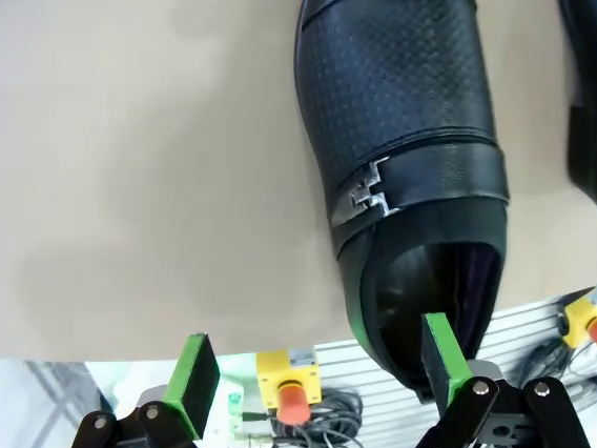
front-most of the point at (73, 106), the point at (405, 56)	point at (405, 56)
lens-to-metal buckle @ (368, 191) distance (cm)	15.1
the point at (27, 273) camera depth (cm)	22.9
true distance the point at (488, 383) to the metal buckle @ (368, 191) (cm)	8.7
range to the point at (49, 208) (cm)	21.0
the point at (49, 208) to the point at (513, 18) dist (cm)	31.9
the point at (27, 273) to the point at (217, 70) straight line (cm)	19.9
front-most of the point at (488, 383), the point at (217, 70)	point at (488, 383)
